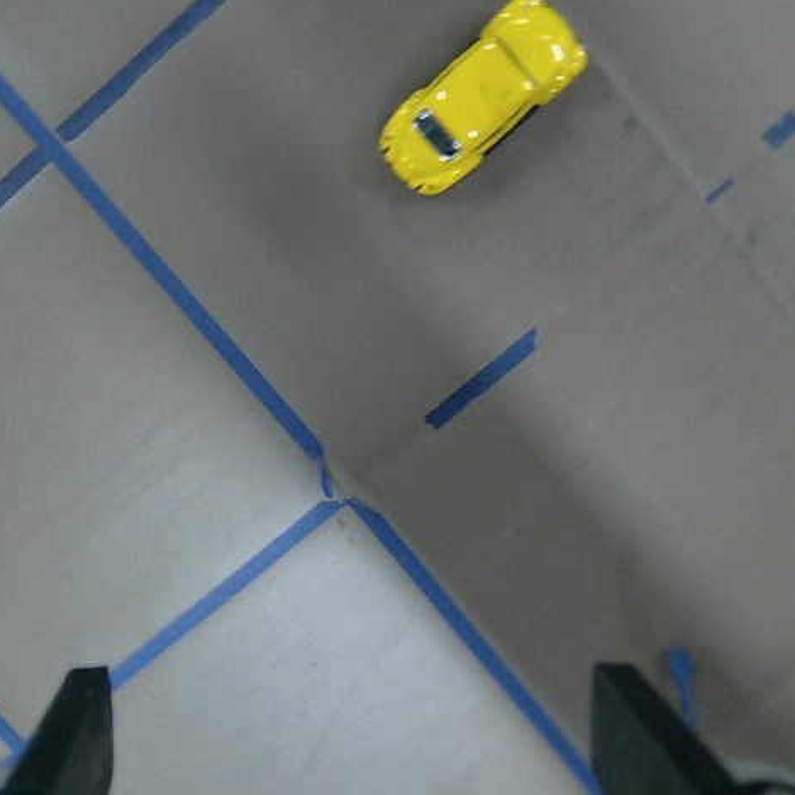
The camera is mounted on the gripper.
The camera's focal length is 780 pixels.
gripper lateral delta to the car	0.080 meters right.
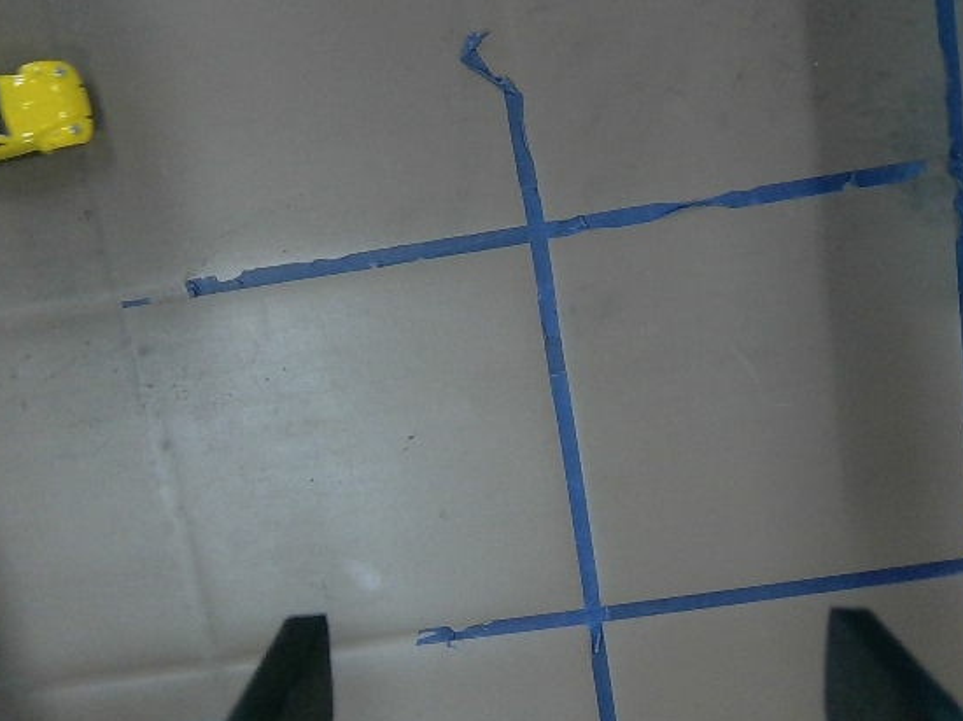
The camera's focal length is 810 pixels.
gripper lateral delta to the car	0.285 meters left.
